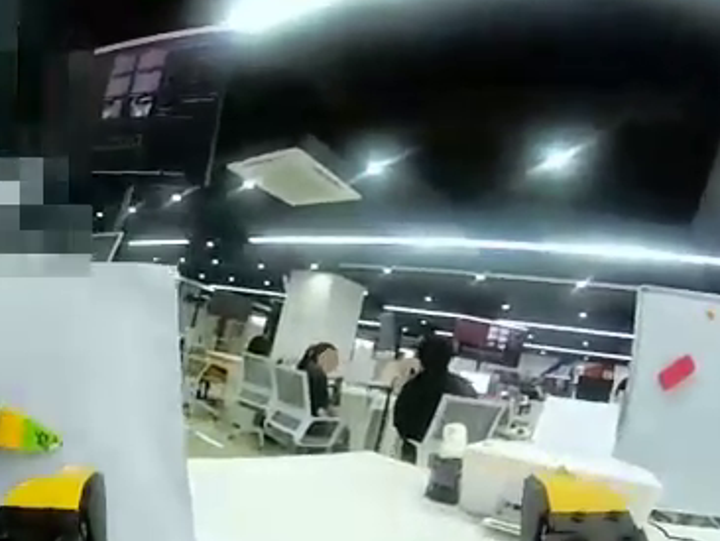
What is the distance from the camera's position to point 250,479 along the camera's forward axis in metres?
0.677

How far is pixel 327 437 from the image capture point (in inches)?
115.54

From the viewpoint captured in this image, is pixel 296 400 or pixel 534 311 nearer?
pixel 296 400

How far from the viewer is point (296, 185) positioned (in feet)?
12.005

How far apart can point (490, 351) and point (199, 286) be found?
11.578ft

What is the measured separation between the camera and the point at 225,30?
27.79 inches

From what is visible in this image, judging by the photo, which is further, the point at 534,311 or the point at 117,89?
the point at 534,311

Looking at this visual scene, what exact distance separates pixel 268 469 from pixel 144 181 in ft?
2.093

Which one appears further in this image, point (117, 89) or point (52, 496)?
point (117, 89)

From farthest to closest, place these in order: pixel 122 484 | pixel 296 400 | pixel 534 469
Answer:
pixel 296 400 > pixel 534 469 > pixel 122 484

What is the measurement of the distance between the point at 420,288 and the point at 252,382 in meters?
2.942

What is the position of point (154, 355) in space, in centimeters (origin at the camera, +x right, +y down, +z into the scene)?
(-14.5, 5.9, 26.4)

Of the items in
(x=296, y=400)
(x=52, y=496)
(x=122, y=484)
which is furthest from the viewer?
(x=296, y=400)

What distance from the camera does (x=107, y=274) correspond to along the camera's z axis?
258mm

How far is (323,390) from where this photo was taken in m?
2.991

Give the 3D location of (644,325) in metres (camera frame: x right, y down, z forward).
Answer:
(0.779, 0.133, 0.928)

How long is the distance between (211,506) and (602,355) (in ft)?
18.477

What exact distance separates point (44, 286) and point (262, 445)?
146.42 inches

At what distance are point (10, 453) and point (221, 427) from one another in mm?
4148

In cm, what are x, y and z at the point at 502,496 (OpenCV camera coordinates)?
(29.9, 44.4, 70.8)

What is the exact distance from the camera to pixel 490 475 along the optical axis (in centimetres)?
71.8

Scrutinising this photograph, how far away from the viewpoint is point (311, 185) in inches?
141.57

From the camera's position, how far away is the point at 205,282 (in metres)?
4.951
